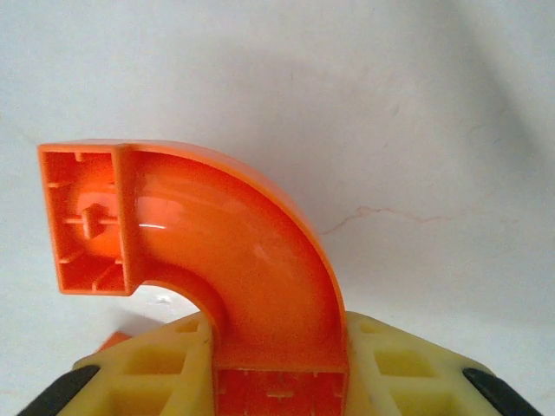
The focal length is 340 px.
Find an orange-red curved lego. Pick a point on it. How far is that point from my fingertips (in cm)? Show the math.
Where the fingertips would meet: at (280, 329), depth ~ 9.4 cm
Orange-red curved lego: at (178, 217), depth ~ 6.8 cm
Forward = object depth - fingertip depth = 6.8 - 9.4 = -2.6 cm
Right of the fingertips ~ -2.1 cm
Down from the fingertips ~ -3.2 cm
Distance = sqrt(forward**2 + right**2 + down**2) = sqrt((-2.6)**2 + (-2.1)**2 + (-3.2)**2) = 4.6 cm
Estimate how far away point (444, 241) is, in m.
0.12
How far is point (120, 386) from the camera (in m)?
0.06
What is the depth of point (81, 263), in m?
0.07
